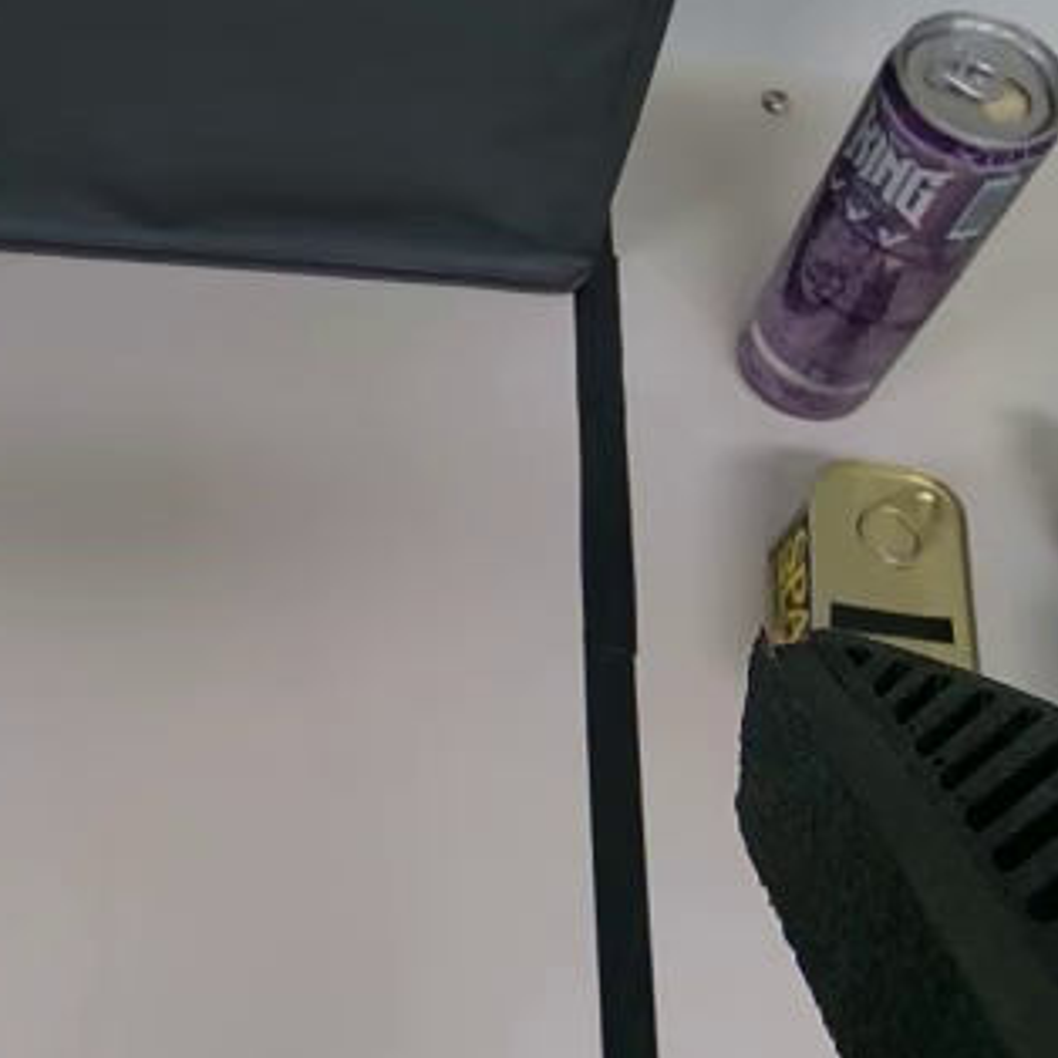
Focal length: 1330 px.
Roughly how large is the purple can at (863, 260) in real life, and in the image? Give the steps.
True size ≈ 15.6 cm
Edges: (769, 402), (1020, 26)
Size in the image = √((1020 − 769)² + (402 − 26)²) = 452 px
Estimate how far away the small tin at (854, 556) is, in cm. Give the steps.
True size ≈ 6.3 cm
Edges: (778, 546), (968, 573)
Size in the image = √((968 − 778)² + (573 − 546)²) = 192 px
Distance = focal length × true size / size in the image = 1330 × 6.3 / 192 = 43.6 cm
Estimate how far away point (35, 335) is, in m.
0.512
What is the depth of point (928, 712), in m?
0.098
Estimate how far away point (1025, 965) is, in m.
0.073
